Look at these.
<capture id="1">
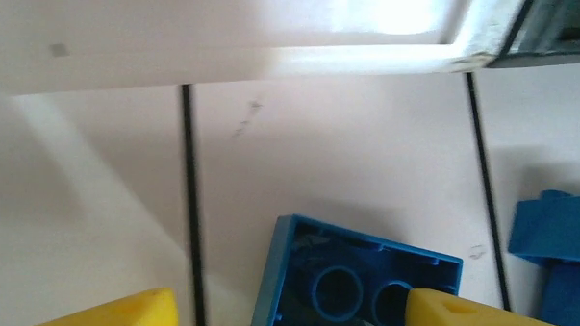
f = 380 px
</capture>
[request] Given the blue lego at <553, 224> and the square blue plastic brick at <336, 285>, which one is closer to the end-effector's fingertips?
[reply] The square blue plastic brick
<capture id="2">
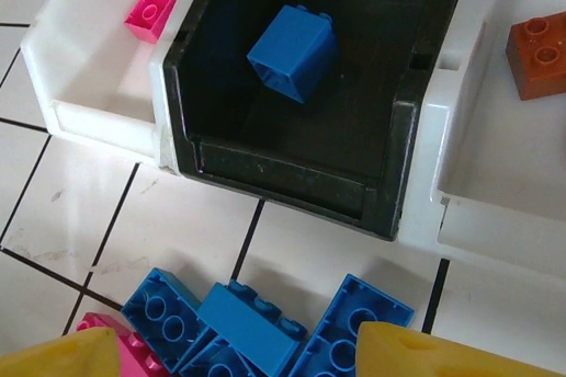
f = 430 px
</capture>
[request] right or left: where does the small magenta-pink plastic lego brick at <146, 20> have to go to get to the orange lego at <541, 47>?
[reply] Right
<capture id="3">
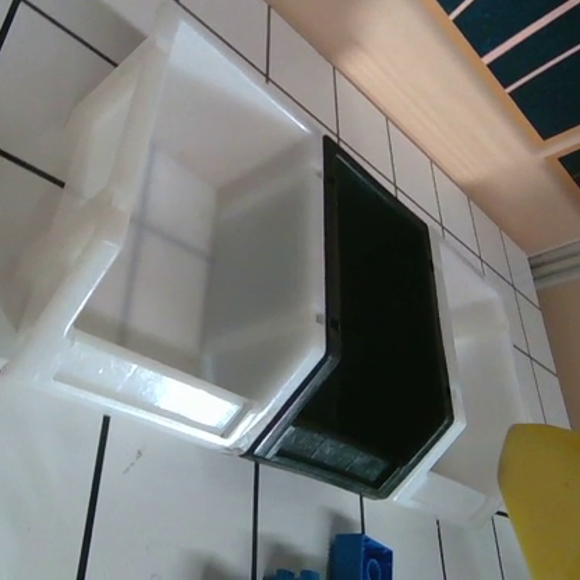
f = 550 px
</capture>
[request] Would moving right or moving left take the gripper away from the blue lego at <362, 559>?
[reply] Left
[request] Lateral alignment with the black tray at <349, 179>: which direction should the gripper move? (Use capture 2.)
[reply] Right
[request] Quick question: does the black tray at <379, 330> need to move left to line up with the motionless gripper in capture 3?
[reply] Yep
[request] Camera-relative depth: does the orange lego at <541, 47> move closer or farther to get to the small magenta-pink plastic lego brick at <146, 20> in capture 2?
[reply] Farther
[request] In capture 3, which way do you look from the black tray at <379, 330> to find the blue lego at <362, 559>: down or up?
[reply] Down
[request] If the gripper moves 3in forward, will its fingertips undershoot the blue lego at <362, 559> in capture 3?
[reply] Yep
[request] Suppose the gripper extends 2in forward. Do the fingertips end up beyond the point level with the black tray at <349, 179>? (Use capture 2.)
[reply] Nope
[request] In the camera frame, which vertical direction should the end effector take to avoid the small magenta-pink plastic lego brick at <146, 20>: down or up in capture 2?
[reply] Down
